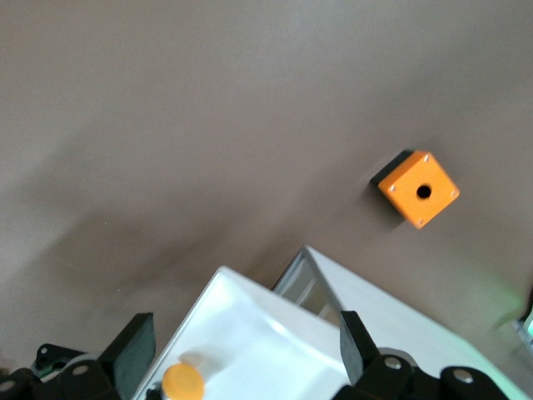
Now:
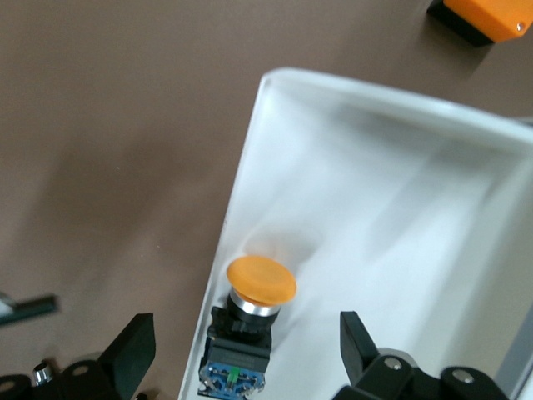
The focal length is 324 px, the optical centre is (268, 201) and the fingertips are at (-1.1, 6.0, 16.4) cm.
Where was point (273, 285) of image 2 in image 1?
[188, 394]
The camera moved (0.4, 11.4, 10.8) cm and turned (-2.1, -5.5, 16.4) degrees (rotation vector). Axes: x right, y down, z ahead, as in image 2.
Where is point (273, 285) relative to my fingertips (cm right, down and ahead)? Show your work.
In image 1: (188, 394)
Lens distortion: small
Corrected for the turn = (188, 394) rotated by (2.1, 5.5, -16.4) degrees = (275, 386)
Shift in y = 386 - 285 = 101 px
Pixels from centre = 386 - 201 = 185 px
Depth = (focal length * move down - pixels from centre * move ahead) / shift = (324 * 11.4 - 185 * 10.8) / 101 = (3693.6 - 1998) / 101 = 1695.6 / 101 = 16.8 cm
Right of the camera = (x - centre x) * depth / focal length = (273 - 268) * 16.8 / 324 = 0.3 cm
Down from the camera = (y - centre y) * depth / focal length = (285 - 201) * 16.8 / 324 = 4.4 cm
Offset = (right, down, depth) - fingertips = (0.3, 4.4, 16.8) - (-1.1, 6.0, 16.4) = (1.4, -1.6, 0.4) cm
If I closed now, would that point be between the fingertips? maybe
